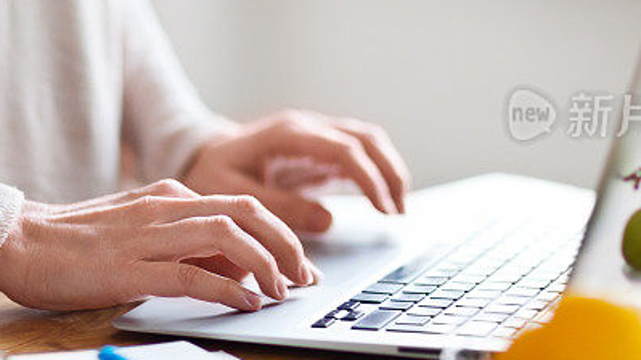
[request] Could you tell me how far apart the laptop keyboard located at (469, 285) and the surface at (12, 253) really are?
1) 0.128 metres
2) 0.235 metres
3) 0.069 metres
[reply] 2) 0.235 metres
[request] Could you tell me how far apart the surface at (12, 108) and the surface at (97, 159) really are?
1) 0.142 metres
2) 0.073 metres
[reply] 2) 0.073 metres
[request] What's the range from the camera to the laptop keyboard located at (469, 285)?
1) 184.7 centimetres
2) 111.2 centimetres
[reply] 2) 111.2 centimetres
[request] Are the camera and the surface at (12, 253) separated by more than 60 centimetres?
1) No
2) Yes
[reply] 2) Yes
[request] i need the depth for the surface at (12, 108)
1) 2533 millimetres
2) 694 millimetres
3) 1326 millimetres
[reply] 3) 1326 millimetres
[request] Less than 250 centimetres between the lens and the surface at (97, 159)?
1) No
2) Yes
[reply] 2) Yes
